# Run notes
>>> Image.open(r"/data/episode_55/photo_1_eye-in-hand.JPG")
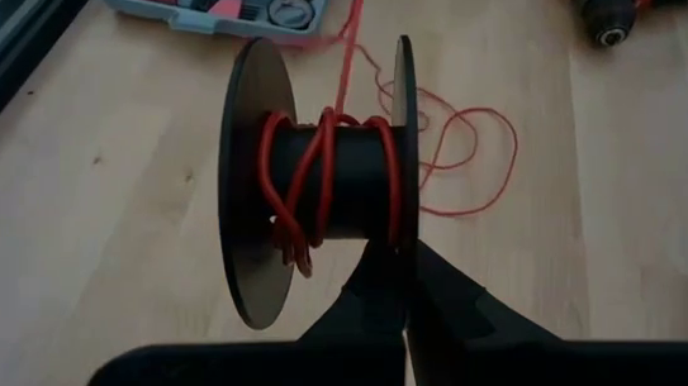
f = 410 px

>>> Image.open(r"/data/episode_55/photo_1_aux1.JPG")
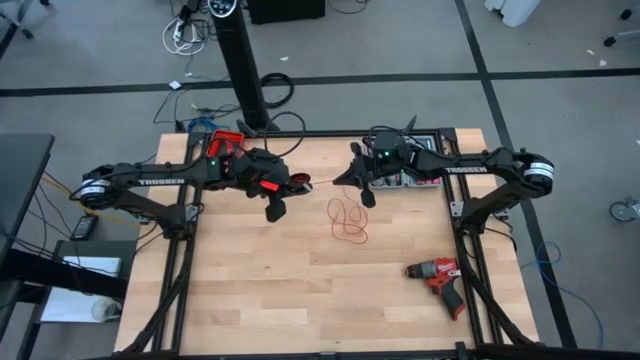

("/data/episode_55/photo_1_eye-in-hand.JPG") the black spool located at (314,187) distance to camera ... 11 cm
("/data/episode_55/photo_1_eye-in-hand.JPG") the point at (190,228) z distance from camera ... 30 cm
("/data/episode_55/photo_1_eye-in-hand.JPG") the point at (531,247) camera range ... 31 cm
